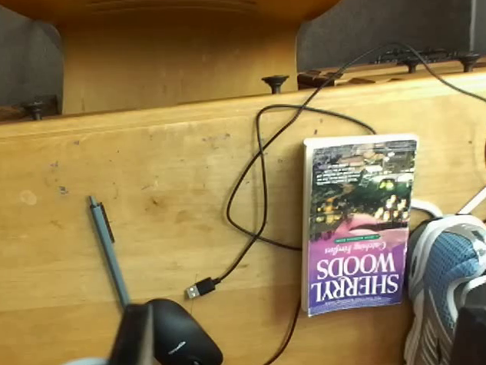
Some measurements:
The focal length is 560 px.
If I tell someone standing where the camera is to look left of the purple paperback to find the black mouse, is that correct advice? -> yes
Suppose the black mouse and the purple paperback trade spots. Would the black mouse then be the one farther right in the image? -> yes
